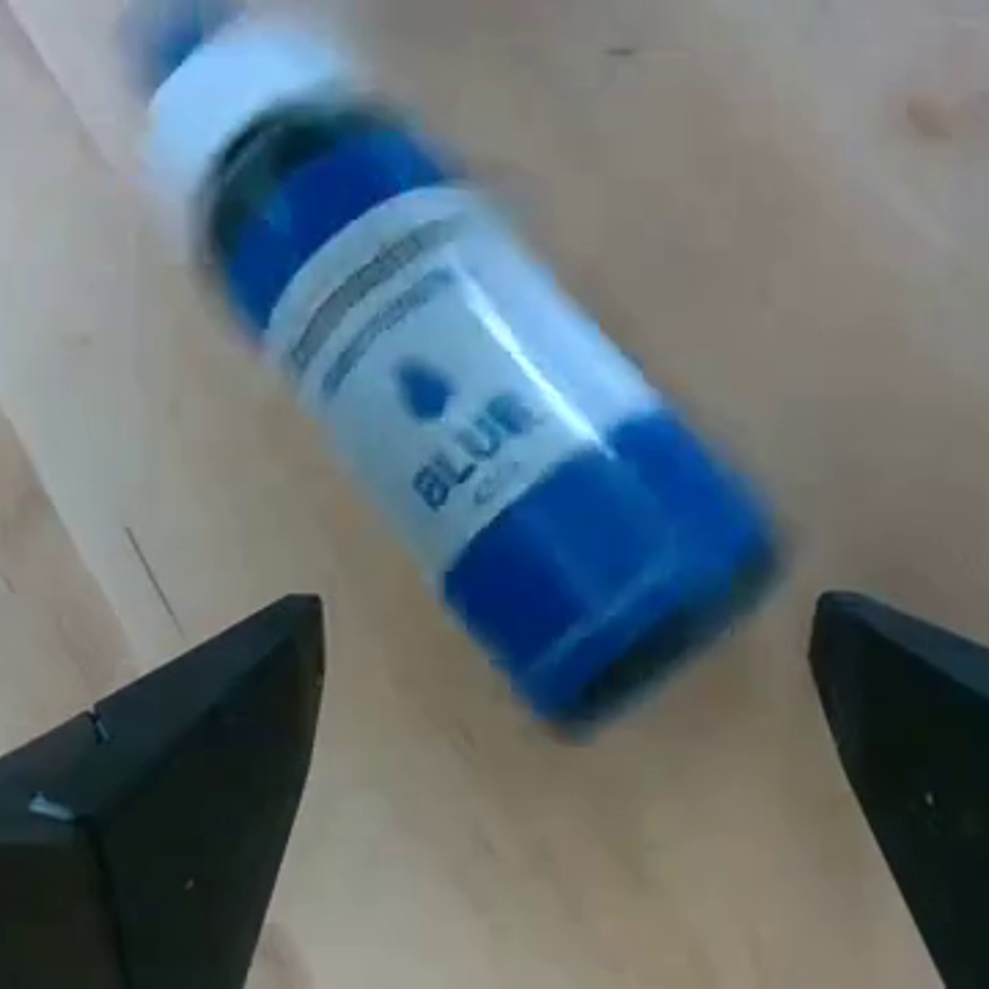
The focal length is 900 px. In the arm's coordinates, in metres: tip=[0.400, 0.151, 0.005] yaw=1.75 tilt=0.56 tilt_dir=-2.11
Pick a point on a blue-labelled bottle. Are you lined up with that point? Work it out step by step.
Blue-labelled bottle: at (561, 504)
Where the gripper would land: (594, 647)
Offset right in the image ≈ 0.004 m
Offset up in the image ≈ 0.018 m
Image right, in the arm's axes = (cos(yaw), sin(yaw)) = (cos(1.75), sin(1.75)) = (-0.178, 0.984)
Image up, in the arm's axes = (-sin(yaw), cos(yaw)) = (-0.984, -0.178)
Move = offset right × image right + offset up × image up = 0.004 × (-0.178, 0.984) + 0.018 × (-0.984, -0.178) = (-0.018, 0.001) m
Target = tip + move = (0.400, 0.151) + (-0.018, 0.001) = (0.382, 0.152) m
Distance to move = √((-0.018)² + 0.001²) = 0.018 m
Lined up (within 0.02 m)? 0.018 < 0.02, so yes
